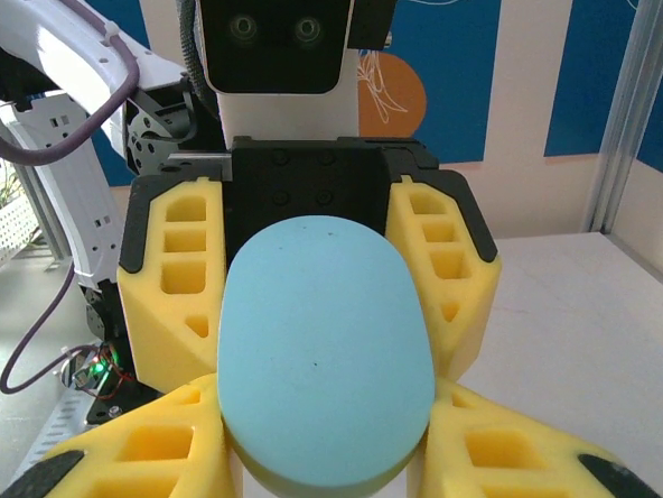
* **pixel x=211, y=166 distance from lens:** 13.8 cm
* **pixel x=390, y=214 depth value:** 13.6 cm
* **pixel x=211, y=166 distance from pixel x=392, y=405:** 9.6 cm
* **pixel x=503, y=99 depth value:** 72.2 cm
* **camera range to pixel x=392, y=405:** 7.3 cm
